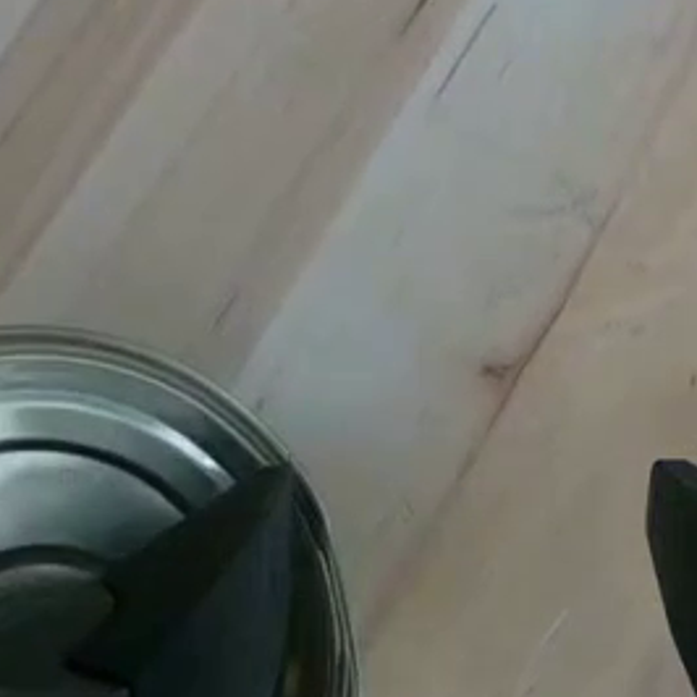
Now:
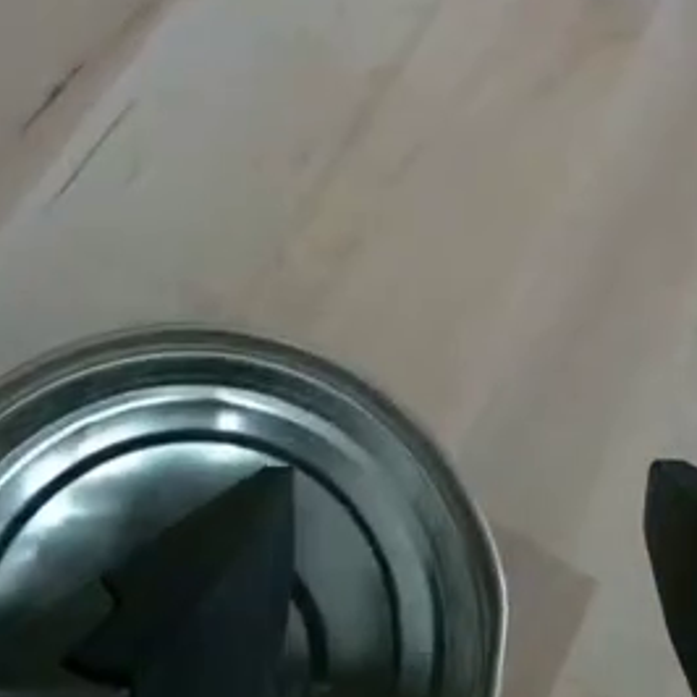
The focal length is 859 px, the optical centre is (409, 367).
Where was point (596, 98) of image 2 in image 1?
out of view
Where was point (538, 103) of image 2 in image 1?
out of view
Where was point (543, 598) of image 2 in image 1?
out of view
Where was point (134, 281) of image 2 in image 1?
[514, 173]
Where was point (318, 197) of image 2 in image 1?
[680, 86]
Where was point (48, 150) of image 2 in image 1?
[427, 48]
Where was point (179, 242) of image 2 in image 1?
[552, 134]
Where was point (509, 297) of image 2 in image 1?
out of view
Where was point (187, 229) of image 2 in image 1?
[559, 121]
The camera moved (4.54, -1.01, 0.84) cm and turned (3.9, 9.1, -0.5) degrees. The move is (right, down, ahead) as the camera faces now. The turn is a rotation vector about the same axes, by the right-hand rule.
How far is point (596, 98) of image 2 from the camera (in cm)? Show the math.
In image 1: out of view, so can't triangulate
Estimated depth ~ 19.8 cm
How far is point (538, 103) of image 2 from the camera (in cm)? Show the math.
In image 1: out of view, so can't triangulate
Estimated depth ~ 19.4 cm
